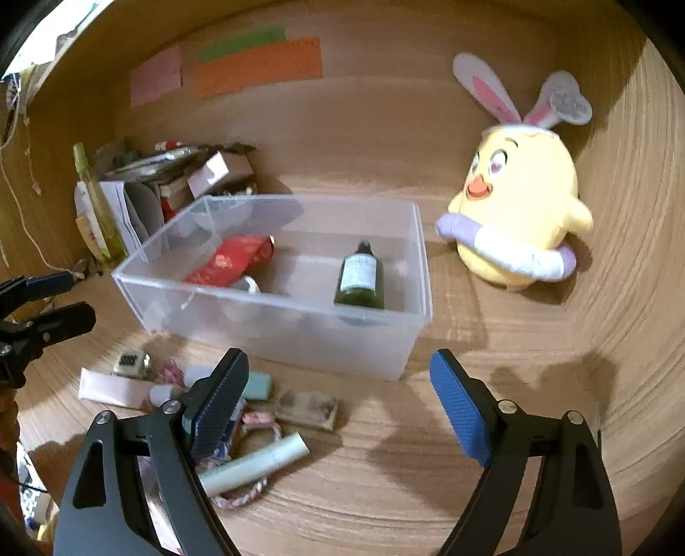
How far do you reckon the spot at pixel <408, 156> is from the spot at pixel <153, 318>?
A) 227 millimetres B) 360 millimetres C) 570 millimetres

B

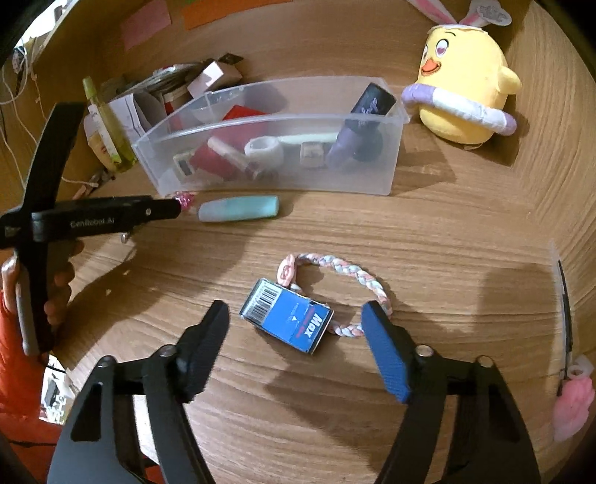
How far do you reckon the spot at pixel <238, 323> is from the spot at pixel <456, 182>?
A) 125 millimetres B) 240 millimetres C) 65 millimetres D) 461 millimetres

B

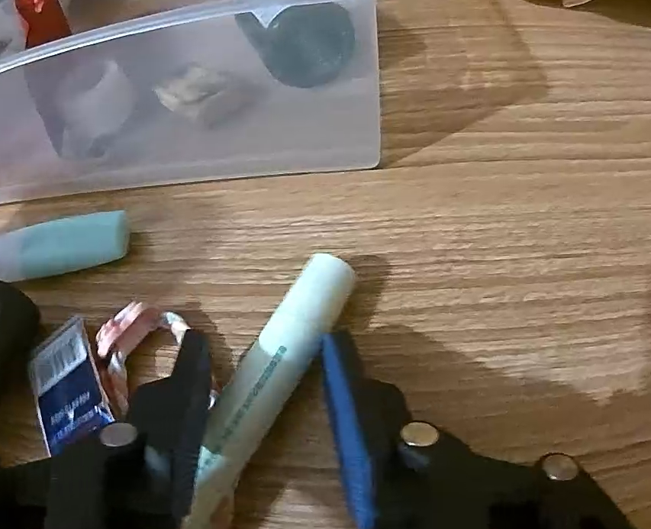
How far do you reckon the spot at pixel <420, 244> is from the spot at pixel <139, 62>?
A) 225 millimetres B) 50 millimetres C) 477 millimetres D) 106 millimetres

D

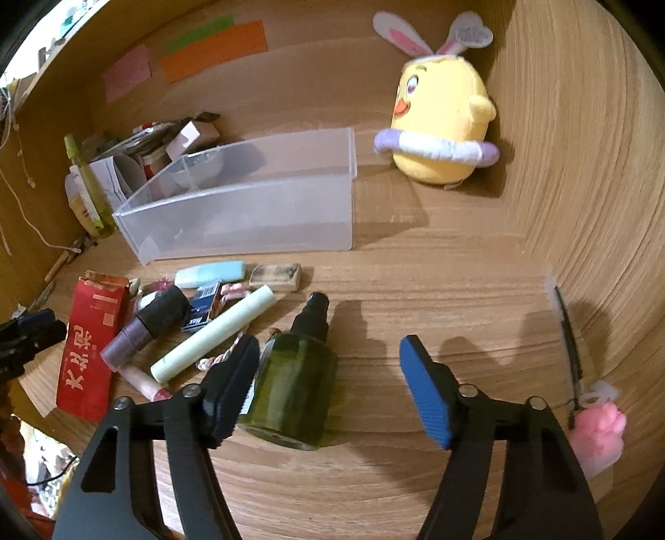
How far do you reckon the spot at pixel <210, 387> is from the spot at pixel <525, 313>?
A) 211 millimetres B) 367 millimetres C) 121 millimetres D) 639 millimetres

A

